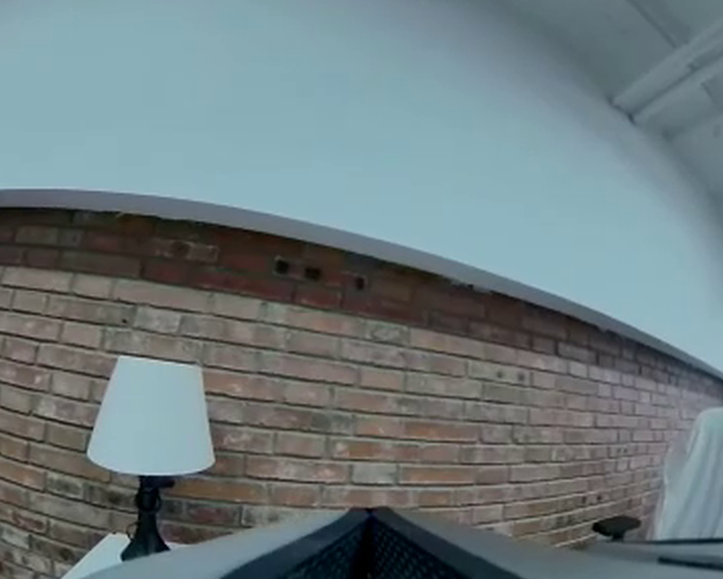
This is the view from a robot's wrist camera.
<question>Need depth of the spot at pixel <516, 301> from the camera. Round it.</question>
<answer>It's roughly 36 inches from the lens.</answer>
<question>Depth to the spot at pixel <626, 334>, please. Round it.</question>
<answer>Maybe 37 inches.</answer>
<question>The spot at pixel <220, 356> — depth? Round it.</question>
<answer>25 inches.</answer>
<question>So is the spot at pixel <216, 486> further from the camera than 48 inches, would you say? Reply YES or NO.</question>
<answer>NO</answer>
<question>Guess how far the spot at pixel <366, 397> is from the lens. Round it.</question>
<answer>27 inches or so.</answer>
<question>how far away is the spot at pixel <508, 261> from the camera in this shot
Round it.</question>
<answer>Looks like 30 inches.</answer>
<question>So how far away from us is the spot at pixel <204, 476> in this picture? Round it.</question>
<answer>Close to 21 inches.</answer>
